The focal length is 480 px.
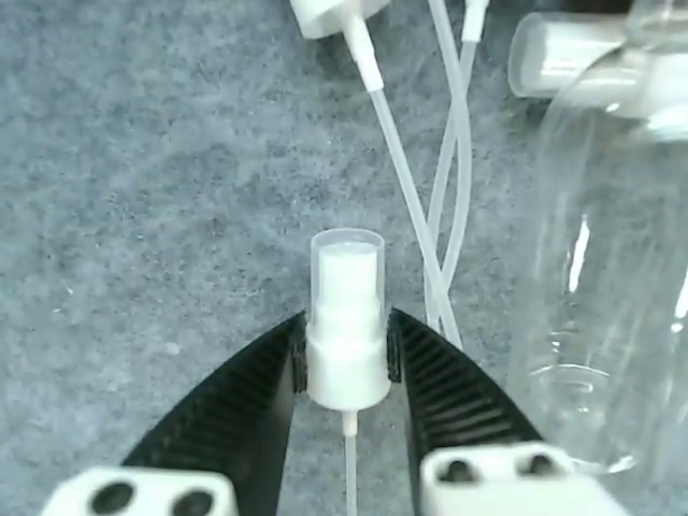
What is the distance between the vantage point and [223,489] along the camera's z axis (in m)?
0.072

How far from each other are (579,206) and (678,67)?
0.039m

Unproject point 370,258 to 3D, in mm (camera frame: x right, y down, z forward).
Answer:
(6, 0, 112)

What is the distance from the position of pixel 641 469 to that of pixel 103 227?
18.0 centimetres

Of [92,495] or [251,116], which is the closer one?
[92,495]

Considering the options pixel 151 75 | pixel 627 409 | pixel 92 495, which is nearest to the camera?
pixel 92 495

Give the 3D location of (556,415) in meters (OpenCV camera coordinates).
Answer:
(0.066, 0.049, 0.150)

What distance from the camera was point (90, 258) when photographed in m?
0.140

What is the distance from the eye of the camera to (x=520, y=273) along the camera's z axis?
13.7 centimetres

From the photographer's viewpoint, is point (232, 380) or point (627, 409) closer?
point (232, 380)

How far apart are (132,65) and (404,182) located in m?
0.076

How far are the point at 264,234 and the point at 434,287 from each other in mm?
51

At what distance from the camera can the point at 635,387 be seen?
0.146 m

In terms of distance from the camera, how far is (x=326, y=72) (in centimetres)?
12.3

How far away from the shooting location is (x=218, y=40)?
12.1cm

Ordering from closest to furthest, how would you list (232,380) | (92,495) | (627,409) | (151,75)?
1. (92,495)
2. (232,380)
3. (151,75)
4. (627,409)

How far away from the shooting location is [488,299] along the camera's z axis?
0.458ft

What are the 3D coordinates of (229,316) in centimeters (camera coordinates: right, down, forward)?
(-3.4, 1.8, 14.4)

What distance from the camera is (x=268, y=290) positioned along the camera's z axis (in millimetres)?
141

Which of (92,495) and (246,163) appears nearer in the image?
(92,495)

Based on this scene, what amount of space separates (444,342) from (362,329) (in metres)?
0.019

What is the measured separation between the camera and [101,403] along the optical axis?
155 millimetres

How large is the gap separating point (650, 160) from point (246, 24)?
4.27 inches
